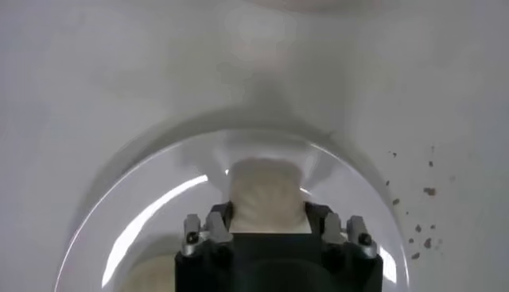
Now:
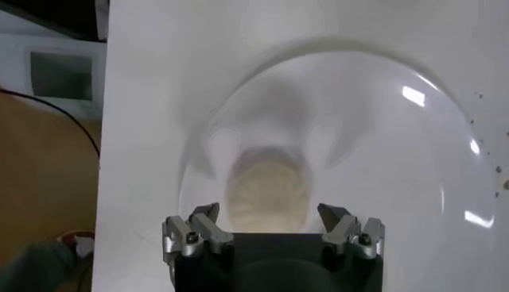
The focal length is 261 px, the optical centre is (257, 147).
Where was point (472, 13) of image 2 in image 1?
[378, 70]
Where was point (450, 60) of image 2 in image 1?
[360, 120]
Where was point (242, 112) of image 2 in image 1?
[126, 202]
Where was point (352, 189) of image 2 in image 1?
hidden
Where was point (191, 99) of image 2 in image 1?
[71, 188]
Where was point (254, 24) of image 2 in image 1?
[139, 98]
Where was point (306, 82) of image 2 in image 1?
[199, 161]
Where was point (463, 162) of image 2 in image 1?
[379, 228]
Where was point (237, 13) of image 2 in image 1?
[119, 87]
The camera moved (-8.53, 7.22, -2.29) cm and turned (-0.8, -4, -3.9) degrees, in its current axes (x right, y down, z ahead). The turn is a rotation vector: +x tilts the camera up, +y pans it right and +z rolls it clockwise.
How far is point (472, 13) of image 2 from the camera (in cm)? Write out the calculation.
In image 1: (378, 70)
Lens distortion: small
Without the rotation = (378, 70) rotated by (0.8, 4, 3.9) degrees = (407, 73)
Disparity in x = 407 - 472 = -65 px
Pixels from centre = 407 - 257 = 150 px
Depth = (focal length * move right - pixels from centre * move ahead) / disparity = (261 * (-8.53) - 150 * (-2.29)) / (-65) = (-2226.33 - (-343.5)) / (-65) = -1882.83 / (-65) = 29.0 cm
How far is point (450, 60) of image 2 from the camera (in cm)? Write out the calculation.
In image 1: (360, 120)
Lens distortion: small
Without the rotation = (360, 120) rotated by (0.8, 4, 3.9) degrees = (384, 123)
Disparity in x = 384 - 450 = -66 px
Pixels from centre = 384 - 257 = 127 px
Depth = (focal length * move right - pixels from centre * move ahead) / disparity = (261 * (-8.53) - 127 * (-2.29)) / (-66) = (-2226.33 - (-290.83)) / (-66) = -1935.5 / (-66) = 29.3 cm
